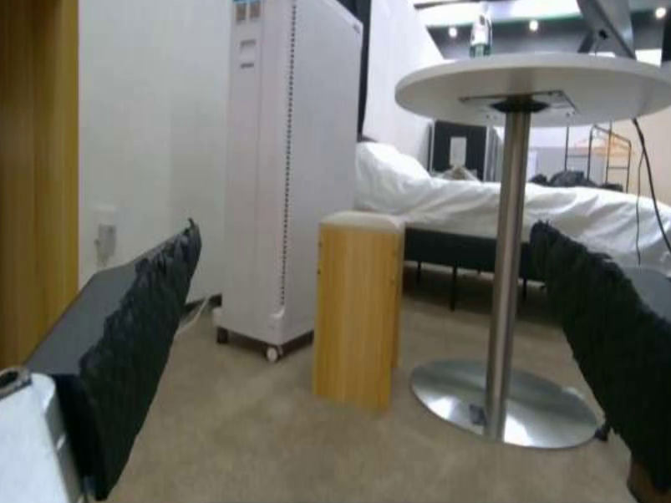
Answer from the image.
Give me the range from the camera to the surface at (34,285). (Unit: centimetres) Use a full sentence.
Looking through the camera, the surface at (34,285) is about 68.2 centimetres away.

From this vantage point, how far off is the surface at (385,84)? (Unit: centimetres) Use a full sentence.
The surface at (385,84) lies at roughly 368.1 centimetres from the camera.

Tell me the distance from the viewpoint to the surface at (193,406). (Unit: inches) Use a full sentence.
In this image, the depth of the surface at (193,406) is roughly 43.2 inches.

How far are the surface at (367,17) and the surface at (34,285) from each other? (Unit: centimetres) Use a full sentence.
Measured point to point, the surface at (367,17) and the surface at (34,285) are 295.6 centimetres apart.

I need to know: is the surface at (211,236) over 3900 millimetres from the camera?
no

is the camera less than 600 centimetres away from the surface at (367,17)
yes

